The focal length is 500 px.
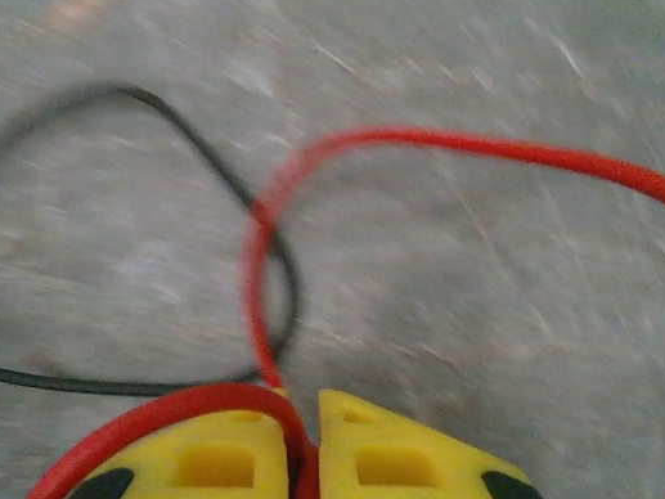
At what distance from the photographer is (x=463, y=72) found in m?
0.125

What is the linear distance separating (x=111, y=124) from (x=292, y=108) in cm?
5.4

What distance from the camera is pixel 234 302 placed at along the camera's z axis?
12.6 centimetres

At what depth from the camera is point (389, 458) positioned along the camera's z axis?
73 millimetres

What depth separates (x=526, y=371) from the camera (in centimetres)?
11.3

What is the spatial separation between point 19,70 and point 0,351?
0.085 meters

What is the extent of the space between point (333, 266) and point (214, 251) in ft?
0.104

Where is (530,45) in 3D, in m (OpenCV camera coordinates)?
(0.049, -0.050, 0.123)

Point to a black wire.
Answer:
(22,126)

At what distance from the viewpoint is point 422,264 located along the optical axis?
4.72 inches

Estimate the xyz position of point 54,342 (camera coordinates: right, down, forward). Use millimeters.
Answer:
(-75, 25, 133)

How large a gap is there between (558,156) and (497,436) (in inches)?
2.55

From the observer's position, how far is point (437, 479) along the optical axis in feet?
0.217

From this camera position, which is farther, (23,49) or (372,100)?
(23,49)

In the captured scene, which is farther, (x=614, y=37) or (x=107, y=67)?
(x=107, y=67)

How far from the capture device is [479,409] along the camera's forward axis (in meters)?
0.113

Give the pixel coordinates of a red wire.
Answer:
(470,148)

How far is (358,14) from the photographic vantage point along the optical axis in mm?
132
